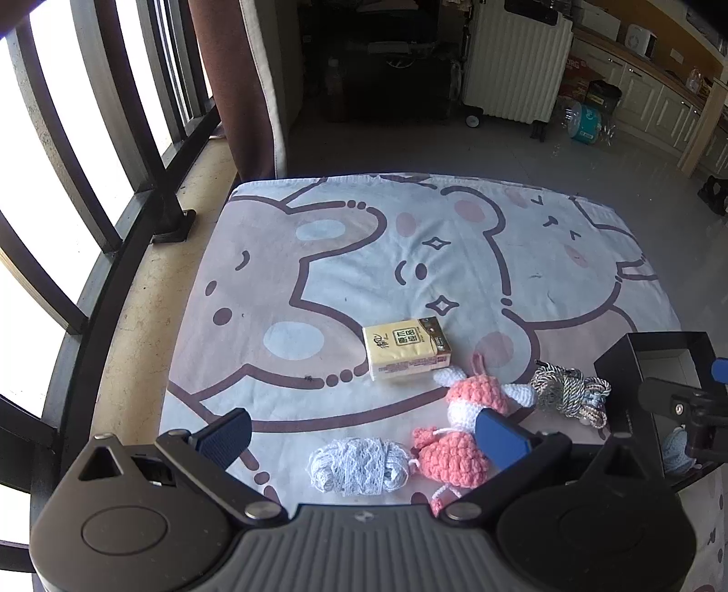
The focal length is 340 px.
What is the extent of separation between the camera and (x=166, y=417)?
313mm

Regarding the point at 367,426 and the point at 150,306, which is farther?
the point at 150,306

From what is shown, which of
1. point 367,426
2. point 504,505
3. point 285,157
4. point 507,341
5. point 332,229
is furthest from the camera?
point 285,157

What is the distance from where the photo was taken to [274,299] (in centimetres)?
37.9

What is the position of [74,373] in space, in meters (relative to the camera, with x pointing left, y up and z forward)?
(0.313, -0.044, 0.267)

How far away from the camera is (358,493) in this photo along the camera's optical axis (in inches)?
9.88

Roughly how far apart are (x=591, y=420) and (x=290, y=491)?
0.970 feet

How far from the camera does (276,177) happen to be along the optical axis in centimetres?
52.0

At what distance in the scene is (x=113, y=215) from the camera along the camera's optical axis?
1.263ft

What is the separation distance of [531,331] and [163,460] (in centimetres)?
37.4

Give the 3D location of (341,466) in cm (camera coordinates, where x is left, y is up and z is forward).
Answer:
(1.7, -10.4, 24.9)

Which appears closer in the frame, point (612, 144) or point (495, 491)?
point (495, 491)

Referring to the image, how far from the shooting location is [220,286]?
39.4 centimetres

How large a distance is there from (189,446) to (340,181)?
48.7 centimetres

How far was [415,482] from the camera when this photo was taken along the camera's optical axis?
10.84 inches

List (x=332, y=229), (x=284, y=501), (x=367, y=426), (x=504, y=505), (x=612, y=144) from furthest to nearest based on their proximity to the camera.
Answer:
(x=612, y=144), (x=332, y=229), (x=367, y=426), (x=284, y=501), (x=504, y=505)

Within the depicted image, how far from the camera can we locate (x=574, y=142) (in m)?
1.04

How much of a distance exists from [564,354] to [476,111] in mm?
1023

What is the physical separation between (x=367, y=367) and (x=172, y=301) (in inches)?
12.74

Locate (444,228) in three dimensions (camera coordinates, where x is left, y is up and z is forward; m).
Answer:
(-0.112, 0.142, 0.441)

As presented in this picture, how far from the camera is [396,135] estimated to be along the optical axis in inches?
36.31

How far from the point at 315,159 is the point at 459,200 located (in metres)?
0.53

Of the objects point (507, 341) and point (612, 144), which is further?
point (612, 144)
